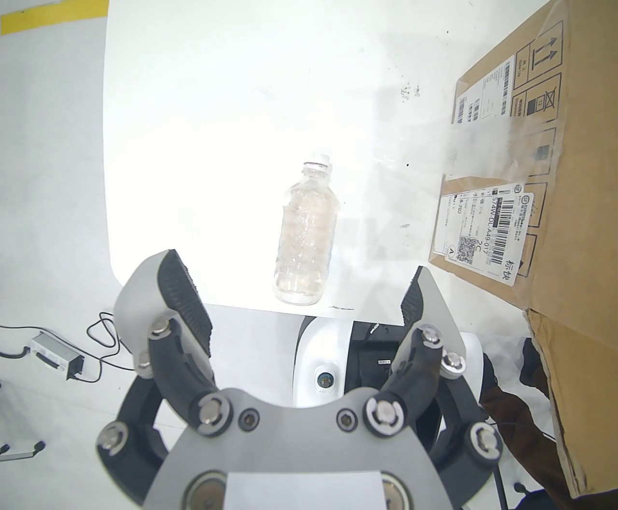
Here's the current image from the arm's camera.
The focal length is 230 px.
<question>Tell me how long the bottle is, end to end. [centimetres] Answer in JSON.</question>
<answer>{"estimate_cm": 20.0}</answer>
